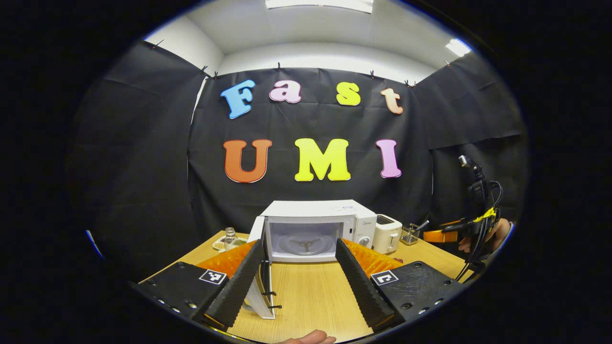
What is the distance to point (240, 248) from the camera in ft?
0.376

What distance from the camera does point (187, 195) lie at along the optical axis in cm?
73.2

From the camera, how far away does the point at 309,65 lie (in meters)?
0.937

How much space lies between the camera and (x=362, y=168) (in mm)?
890

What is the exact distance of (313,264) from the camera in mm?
492

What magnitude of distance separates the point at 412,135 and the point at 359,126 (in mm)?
441

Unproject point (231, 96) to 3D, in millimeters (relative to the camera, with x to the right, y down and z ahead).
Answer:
(-520, -628, 866)

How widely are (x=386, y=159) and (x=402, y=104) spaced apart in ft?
1.950

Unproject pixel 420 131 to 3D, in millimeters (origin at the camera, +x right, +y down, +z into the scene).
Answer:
(902, -372, 886)

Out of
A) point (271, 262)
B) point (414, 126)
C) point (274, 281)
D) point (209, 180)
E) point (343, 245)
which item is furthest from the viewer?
point (414, 126)

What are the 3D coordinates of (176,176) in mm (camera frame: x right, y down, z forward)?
(-743, 14, 661)

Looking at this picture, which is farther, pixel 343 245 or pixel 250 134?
pixel 250 134

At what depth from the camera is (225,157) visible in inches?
32.70

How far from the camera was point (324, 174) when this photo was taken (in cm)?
89.4

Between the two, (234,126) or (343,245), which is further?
(234,126)

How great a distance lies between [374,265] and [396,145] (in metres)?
1.028

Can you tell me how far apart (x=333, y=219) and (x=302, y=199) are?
420 millimetres

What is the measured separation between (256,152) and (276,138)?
0.517 ft

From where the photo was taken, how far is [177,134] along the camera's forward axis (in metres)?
0.648

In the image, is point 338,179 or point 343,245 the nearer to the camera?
point 343,245

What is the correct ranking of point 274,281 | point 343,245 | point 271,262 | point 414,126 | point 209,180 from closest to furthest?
point 343,245 < point 274,281 < point 271,262 < point 209,180 < point 414,126

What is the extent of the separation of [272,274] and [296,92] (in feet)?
3.771

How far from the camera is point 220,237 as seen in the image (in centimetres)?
64.8
